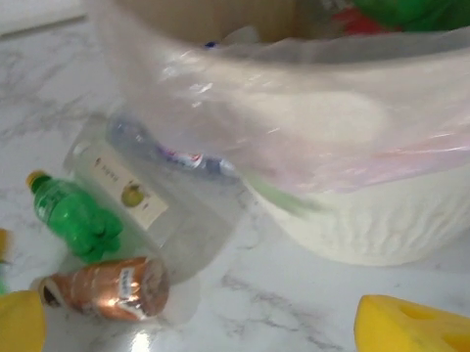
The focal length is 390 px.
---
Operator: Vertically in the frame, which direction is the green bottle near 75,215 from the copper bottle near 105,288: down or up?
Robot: Up
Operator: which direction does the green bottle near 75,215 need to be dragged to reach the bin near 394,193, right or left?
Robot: Right
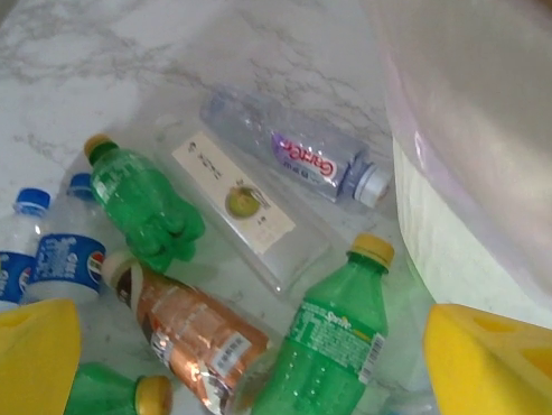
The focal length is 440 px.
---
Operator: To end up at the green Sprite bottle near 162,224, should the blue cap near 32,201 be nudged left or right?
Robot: Right
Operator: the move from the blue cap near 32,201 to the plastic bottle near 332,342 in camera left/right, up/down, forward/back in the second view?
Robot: 261 mm to the right / 73 mm down / 147 mm back
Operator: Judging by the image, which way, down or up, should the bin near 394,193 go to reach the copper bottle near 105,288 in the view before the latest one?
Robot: Down
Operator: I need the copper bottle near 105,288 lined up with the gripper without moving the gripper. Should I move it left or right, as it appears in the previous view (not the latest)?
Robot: Right
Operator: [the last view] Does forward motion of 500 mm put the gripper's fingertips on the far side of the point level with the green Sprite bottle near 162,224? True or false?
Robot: True
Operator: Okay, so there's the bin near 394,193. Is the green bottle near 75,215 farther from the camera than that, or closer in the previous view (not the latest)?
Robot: Farther
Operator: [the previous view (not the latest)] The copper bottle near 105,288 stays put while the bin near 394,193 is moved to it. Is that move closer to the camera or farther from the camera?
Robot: Farther
